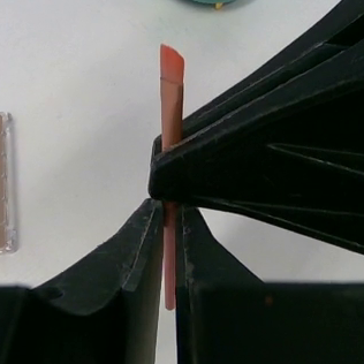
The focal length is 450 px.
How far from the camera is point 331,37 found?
0.12m

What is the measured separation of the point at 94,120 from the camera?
17.26 inches

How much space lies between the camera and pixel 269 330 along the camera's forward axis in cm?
3.3

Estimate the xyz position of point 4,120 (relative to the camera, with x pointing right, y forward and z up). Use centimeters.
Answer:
(-16.2, 40.8, 5.6)

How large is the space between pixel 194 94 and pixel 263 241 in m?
0.17

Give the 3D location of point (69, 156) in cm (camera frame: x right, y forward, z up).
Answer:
(-10.4, 41.9, 2.4)

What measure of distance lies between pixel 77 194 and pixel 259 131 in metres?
0.32

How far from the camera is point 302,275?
42.7 cm

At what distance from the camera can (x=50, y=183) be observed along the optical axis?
1.330ft

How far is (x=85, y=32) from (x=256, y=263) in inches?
11.65

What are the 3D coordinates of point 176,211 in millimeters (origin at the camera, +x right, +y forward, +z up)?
(-2, 139, -9)

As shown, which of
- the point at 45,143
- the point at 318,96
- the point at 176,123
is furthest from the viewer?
the point at 45,143

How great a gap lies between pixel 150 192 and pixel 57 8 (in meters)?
0.41

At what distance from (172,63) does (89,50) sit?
37.7 cm

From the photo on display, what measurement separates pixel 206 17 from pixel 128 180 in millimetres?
229

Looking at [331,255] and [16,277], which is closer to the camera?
[16,277]

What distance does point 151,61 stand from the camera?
480 mm

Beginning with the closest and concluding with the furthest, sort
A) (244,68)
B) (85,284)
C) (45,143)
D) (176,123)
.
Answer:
1. (85,284)
2. (176,123)
3. (45,143)
4. (244,68)

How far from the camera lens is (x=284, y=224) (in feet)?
0.43

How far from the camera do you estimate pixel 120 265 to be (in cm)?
9.2

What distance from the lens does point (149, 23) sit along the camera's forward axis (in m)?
0.50

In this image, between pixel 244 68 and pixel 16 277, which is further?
pixel 244 68

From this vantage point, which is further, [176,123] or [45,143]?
[45,143]
